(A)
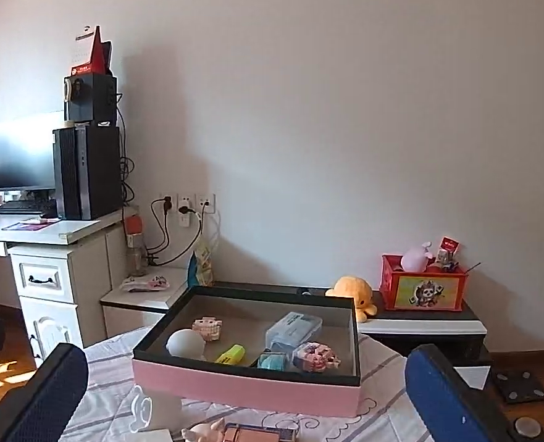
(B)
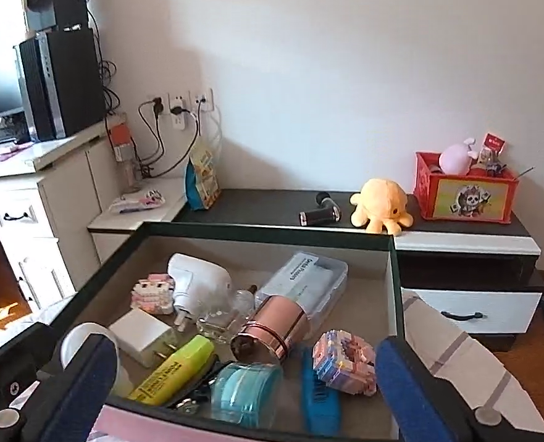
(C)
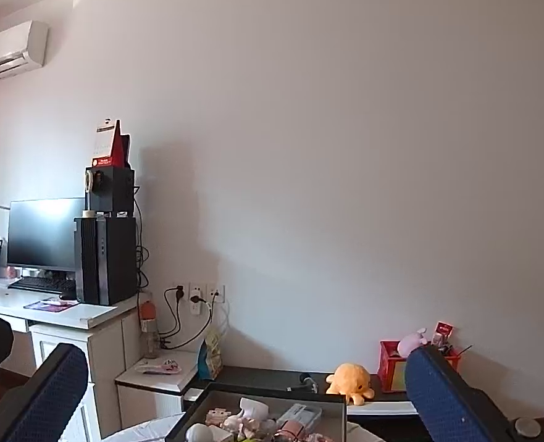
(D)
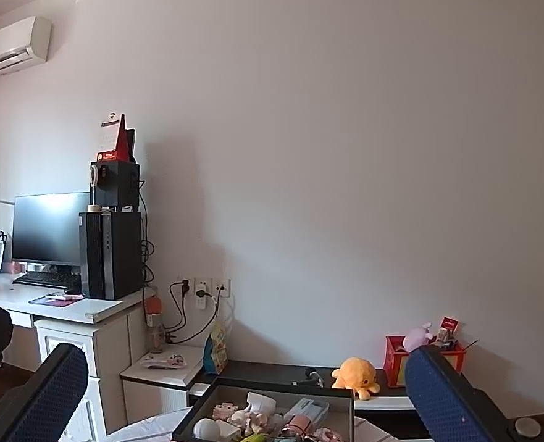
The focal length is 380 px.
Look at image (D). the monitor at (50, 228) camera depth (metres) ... 1.68
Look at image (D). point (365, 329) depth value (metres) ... 1.64
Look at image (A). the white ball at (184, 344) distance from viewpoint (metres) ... 0.45
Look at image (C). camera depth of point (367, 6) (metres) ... 1.67
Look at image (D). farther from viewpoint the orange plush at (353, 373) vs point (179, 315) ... point (179, 315)
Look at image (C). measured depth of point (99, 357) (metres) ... 1.29
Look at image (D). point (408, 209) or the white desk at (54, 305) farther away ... point (408, 209)
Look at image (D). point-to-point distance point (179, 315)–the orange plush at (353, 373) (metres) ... 0.86
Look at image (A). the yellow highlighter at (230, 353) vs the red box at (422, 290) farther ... red box
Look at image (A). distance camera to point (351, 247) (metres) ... 1.60
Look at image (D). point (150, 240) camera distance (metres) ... 1.78
